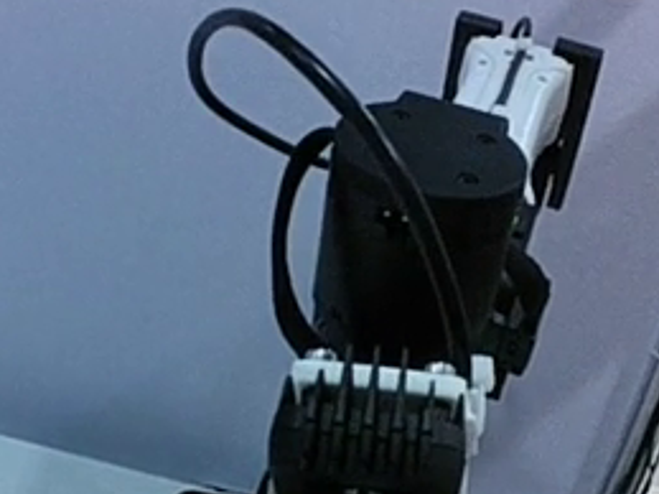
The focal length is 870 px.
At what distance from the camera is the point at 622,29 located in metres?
0.689

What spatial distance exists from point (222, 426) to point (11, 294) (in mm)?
232

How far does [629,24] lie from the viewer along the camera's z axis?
688mm

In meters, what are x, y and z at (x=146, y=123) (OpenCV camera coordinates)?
(-0.151, -0.105, 0.717)

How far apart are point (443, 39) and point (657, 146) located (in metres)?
0.203

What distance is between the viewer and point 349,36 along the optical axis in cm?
69.5

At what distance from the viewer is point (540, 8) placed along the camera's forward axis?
68.6cm

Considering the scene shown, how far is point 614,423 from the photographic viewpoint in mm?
787

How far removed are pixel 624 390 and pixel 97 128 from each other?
20.80 inches

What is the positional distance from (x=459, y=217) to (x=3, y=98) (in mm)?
584

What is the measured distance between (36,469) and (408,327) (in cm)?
57.2

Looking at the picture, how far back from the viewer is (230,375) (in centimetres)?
77.5

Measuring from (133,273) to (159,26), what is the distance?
21.7 centimetres

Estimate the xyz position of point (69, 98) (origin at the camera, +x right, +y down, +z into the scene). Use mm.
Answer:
(-216, -130, 711)

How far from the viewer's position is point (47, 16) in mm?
693

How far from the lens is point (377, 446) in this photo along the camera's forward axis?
17.2 cm

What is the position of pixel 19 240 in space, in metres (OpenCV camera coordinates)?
(-0.276, -0.009, 0.744)

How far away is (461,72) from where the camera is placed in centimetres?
52.2
